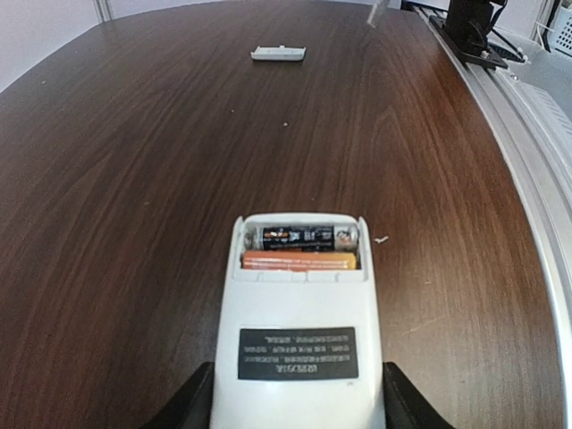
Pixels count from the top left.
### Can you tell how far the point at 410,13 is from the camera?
41.5 centimeters

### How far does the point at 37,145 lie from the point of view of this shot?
19.6 centimeters

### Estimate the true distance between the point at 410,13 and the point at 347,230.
50.8 centimeters

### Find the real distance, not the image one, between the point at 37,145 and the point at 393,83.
31.9 centimeters

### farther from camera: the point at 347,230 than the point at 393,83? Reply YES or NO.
NO

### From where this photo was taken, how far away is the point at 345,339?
8.8 centimeters

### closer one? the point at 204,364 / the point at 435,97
the point at 204,364

